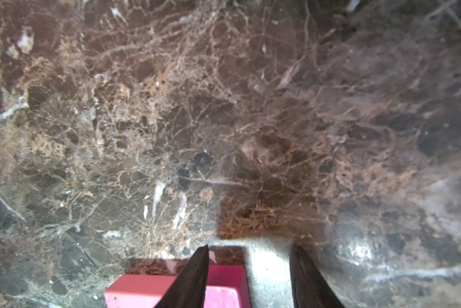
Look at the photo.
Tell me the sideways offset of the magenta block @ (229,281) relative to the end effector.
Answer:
Left by 0.01 m.
